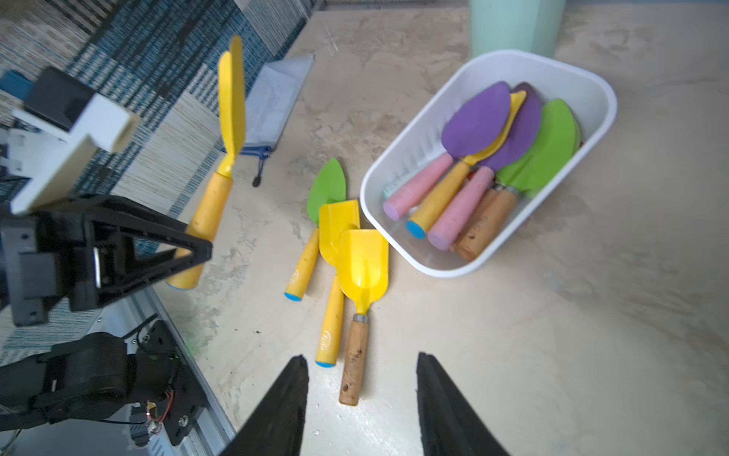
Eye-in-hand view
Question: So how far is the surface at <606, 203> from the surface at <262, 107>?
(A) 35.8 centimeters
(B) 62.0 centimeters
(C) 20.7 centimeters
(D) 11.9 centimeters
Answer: (B) 62.0 centimeters

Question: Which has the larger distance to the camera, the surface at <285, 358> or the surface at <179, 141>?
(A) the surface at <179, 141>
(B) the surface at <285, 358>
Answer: (A) the surface at <179, 141>

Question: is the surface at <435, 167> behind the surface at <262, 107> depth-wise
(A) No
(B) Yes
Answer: (A) No

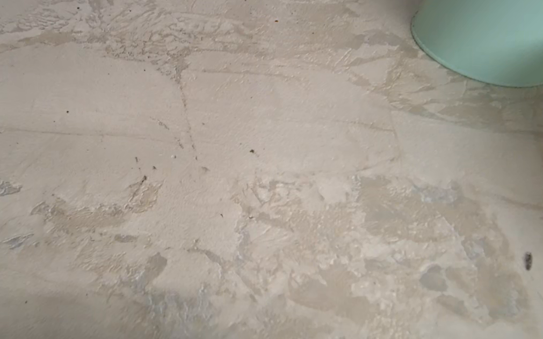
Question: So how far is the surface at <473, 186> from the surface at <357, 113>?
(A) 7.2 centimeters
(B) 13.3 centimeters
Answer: (A) 7.2 centimeters

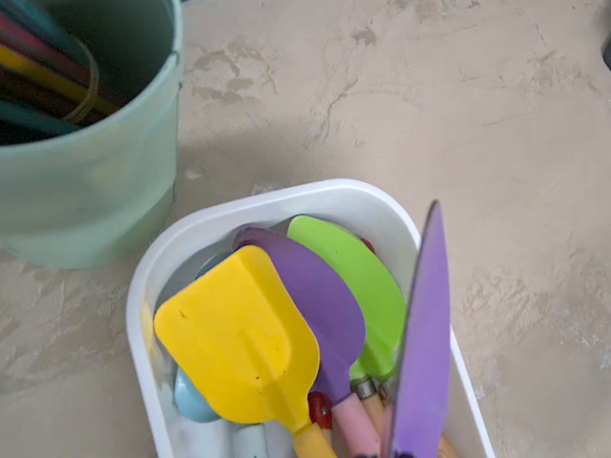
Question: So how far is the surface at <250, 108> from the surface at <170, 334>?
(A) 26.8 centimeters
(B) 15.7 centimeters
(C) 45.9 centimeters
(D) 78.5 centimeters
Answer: (B) 15.7 centimeters

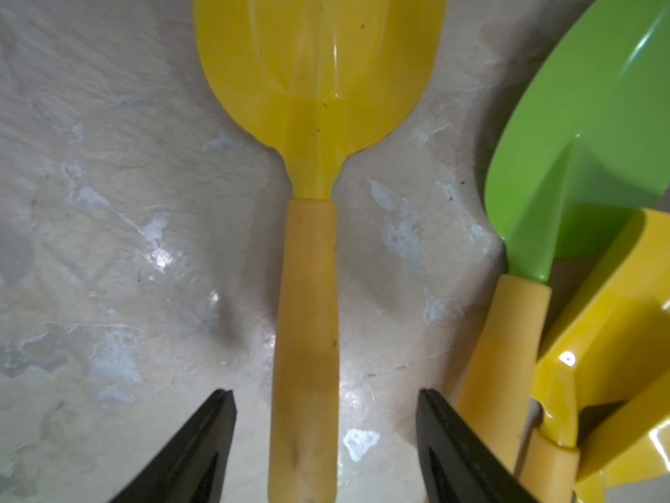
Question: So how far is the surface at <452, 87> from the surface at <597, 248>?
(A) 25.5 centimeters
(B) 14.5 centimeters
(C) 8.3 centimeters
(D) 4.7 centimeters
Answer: (C) 8.3 centimeters

